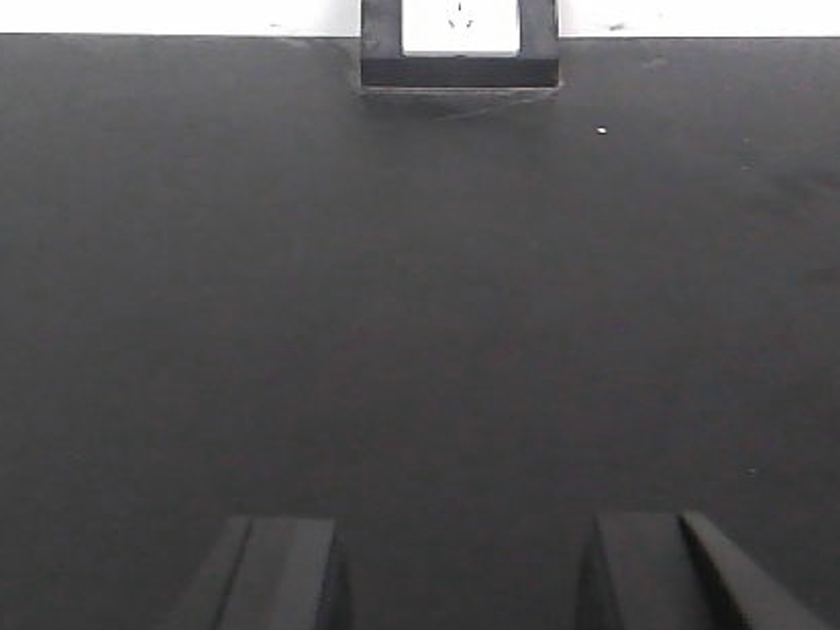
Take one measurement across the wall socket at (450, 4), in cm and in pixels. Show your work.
Actual span ≈ 8.4 cm
Edge pixels: (402, 4), (518, 4)
Span in pixels = 518 - 402 = 116 px
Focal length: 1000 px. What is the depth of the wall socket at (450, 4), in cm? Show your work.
Depth = focal length × actual span / span in pixels = 1000 × 8.4 / 116 = 72.4 cm
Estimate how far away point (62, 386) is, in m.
0.485
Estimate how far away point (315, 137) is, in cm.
67.5
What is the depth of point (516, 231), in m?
0.596
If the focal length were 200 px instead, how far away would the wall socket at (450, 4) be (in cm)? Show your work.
Depth = focal length × actual span / span in pixels = 200 × 8.4 / 116 = 14.5 cm
